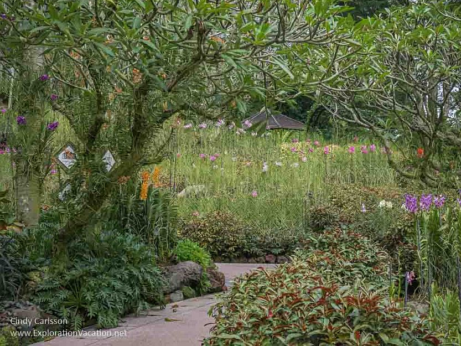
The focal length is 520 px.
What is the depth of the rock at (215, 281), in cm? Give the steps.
Edge pixels: (214, 267), (219, 292)
Actual size: about 26.1 cm
Apparent size = sqrt((219 - 214)^2 + (292 - 267)^2) = 25 px
Distance = focal length * actual size / apparent size = 520 * 26.1 / 25 = 542.9 cm
